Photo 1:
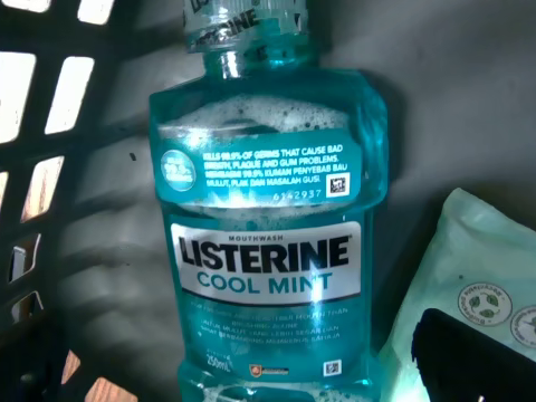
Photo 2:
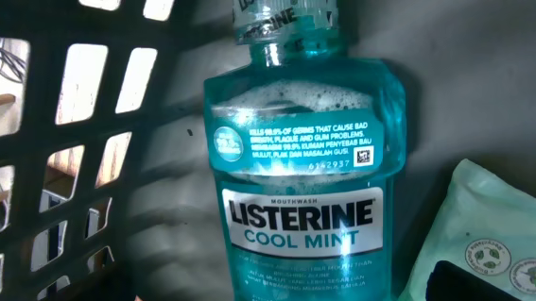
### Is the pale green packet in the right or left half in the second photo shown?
right

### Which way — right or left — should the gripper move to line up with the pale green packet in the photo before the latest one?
right

